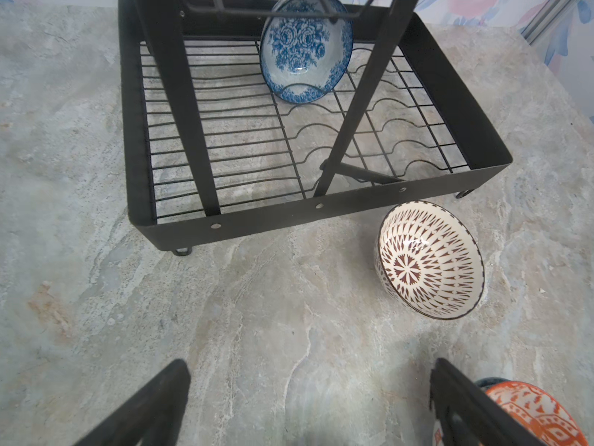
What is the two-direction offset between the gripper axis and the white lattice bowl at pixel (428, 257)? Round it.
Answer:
The in-plane displacement from the gripper axis to the white lattice bowl at pixel (428, 257) amounts to 6 inches right and 3 inches down.
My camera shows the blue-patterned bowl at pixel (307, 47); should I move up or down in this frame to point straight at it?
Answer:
Head up to aim at the blue-patterned bowl at pixel (307, 47).
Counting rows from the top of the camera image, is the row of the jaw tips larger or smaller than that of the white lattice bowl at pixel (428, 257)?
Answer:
The row number is larger for the jaw tips.
